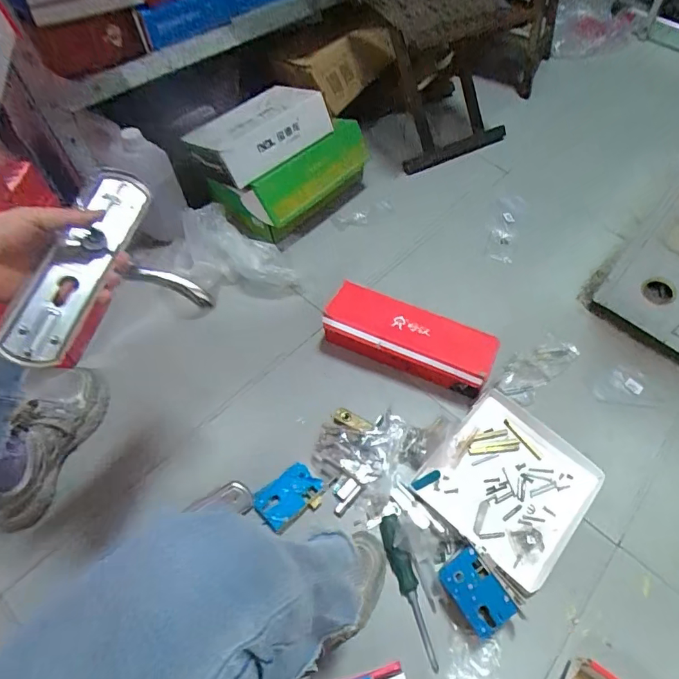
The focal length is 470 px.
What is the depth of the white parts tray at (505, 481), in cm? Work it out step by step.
Opposite edges: (433, 453), (558, 560)
True size ≈ 25.5 cm
Size in pixels = sqrt((558 - 433)^2 + (560 - 453)^2) = 165 px
Distance = focal length * true size / size in pixels = 470 * 25.5 / 165 = 72.6 cm
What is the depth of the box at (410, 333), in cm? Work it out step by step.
Opposite edges: (324, 306), (491, 371)
True size ≈ 30.3 cm
Size in pixels = sqrt((491 - 324)^2 + (371 - 306)^2) = 179 px
Distance = focal length * true size / size in pixels = 470 * 30.3 / 179 = 79.6 cm
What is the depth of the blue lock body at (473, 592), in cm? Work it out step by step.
Opposite edges: (450, 559), (501, 628)
True size ≈ 11.1 cm
Size in pixels = sqrt((501 - 450)^2 + (628 - 559)^2) = 86 px
Distance = focal length * true size / size in pixels = 470 * 11.1 / 86 = 60.7 cm
